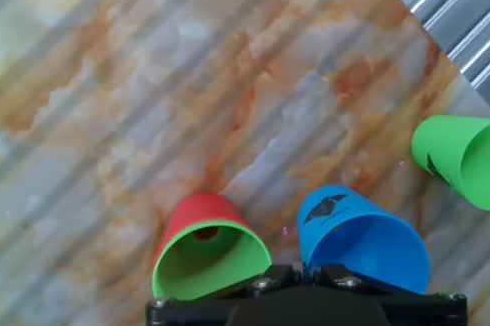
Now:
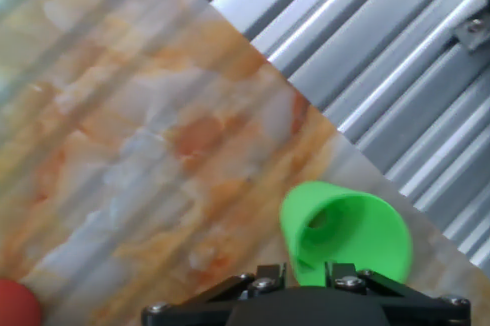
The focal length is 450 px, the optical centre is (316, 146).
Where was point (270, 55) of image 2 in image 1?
[412, 7]
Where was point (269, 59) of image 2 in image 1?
[412, 10]
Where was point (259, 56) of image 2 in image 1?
[404, 8]
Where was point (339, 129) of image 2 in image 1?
[461, 71]
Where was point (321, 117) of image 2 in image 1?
[448, 61]
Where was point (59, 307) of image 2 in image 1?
[247, 213]
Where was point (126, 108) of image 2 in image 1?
[301, 53]
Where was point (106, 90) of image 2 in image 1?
[287, 38]
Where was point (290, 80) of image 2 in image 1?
[427, 29]
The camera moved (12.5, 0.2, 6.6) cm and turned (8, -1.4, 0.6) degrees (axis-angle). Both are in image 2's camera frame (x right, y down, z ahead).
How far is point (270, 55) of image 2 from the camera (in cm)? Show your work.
Match in image 1: (412, 7)
Lens distortion: small
Without the rotation = (412, 7) rotated by (-8, 1.4, -0.6) degrees = (419, 72)
Shift in x = 419 - 270 = 149 px
Pixels from centre = 419 - 316 = 103 px
Depth = (focal length * move right - pixels from centre * move ahead) / shift = (450 * 12.5 - 103 * 6.6) / 149 = (5625 - 679.8) / 149 = 4945.2 / 149 = 33.2 cm
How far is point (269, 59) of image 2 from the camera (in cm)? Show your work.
Match in image 1: (412, 10)
Lens distortion: small
Without the rotation = (412, 10) rotated by (-8, 1.4, -0.6) degrees = (419, 75)
Shift in x = 419 - 269 = 150 px
Pixels from centre = 419 - 316 = 103 px
Depth = (focal length * move right - pixels from centre * move ahead) / shift = (450 * 12.5 - 103 * 6.6) / 150 = (5625 - 679.8) / 150 = 4945.2 / 150 = 33.0 cm
